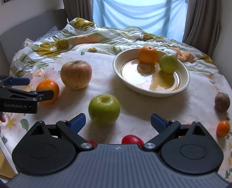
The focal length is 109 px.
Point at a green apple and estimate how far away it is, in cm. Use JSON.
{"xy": [104, 109], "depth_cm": 15.1}
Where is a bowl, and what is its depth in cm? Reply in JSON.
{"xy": [184, 85], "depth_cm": 20.8}
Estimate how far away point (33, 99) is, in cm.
11.5
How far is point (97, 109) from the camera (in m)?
0.15
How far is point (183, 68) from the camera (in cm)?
25.3
